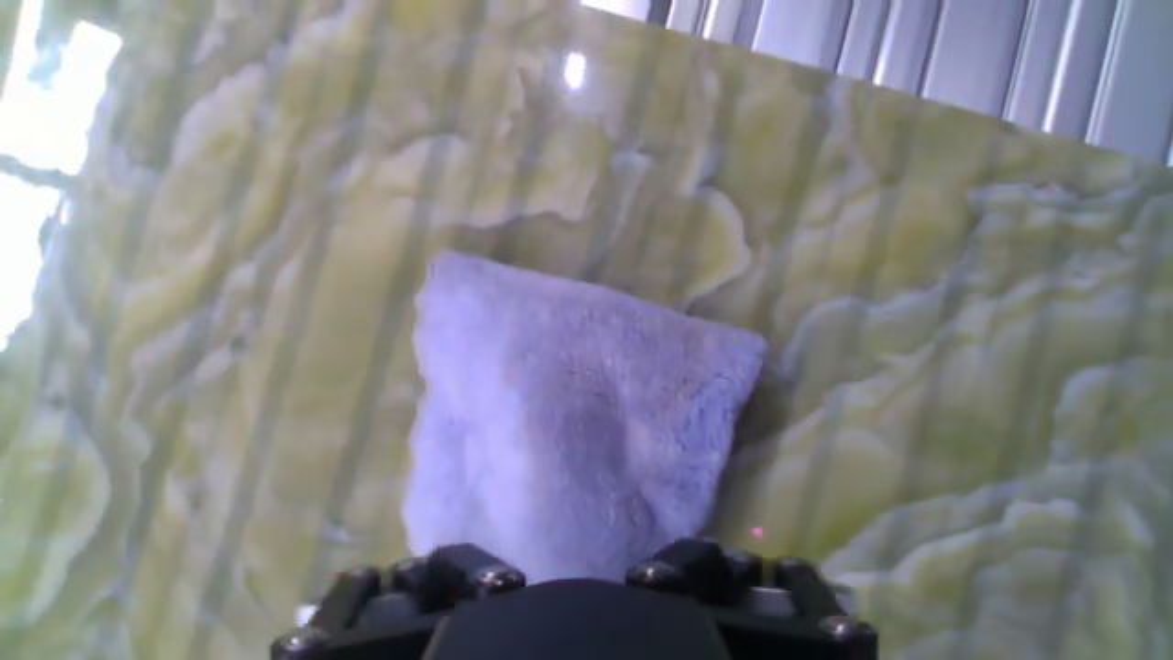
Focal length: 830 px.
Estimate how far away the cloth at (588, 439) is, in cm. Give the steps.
True size ≈ 13.0 cm
Endpoints: (422, 399), (721, 471)
Size in the image = √((721 - 422)² + (471 - 399)²) = 308 px
Depth = focal length × true size / size in the image = 830 × 13.0 / 308 = 35.0 cm
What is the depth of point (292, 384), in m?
0.36
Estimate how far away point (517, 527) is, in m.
0.32
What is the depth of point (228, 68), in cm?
37.2
